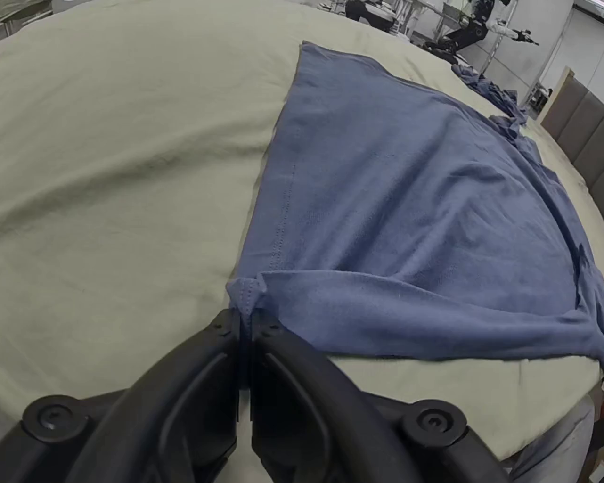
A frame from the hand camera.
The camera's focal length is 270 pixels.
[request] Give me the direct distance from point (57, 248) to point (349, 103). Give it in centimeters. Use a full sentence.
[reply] The 3D distance between point (57, 248) and point (349, 103) comes to 29.0 centimeters.
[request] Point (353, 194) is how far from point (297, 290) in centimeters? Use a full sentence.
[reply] As the crow flies, point (297, 290) to point (353, 194) is 8.5 centimeters.
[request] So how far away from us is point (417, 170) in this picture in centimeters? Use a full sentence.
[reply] Looking through the camera, point (417, 170) is about 23.0 centimeters away.
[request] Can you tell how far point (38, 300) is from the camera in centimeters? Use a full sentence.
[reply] Seen from the camera, point (38, 300) lies at a depth of 8.5 centimeters.
